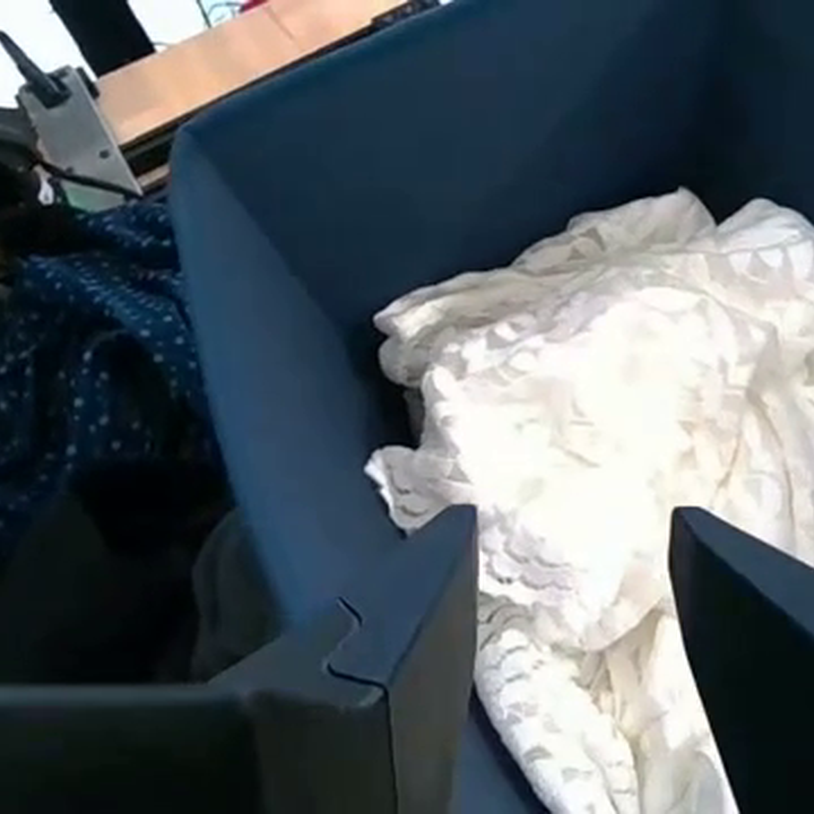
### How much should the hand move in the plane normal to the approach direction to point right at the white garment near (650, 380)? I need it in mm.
Right: 53 millimeters, down: 45 millimeters

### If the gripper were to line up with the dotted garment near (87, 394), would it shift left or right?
Left

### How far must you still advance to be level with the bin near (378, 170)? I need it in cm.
24.1 centimeters

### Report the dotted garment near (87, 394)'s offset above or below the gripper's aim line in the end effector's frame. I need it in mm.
Down: 78 millimeters

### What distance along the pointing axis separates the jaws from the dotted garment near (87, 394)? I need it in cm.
28.3 centimeters

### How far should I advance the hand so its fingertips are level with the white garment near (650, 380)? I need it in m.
0.208 meters

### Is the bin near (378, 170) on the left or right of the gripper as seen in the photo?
Left

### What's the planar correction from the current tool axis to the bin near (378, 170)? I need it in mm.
Left: 66 millimeters, up: 41 millimeters

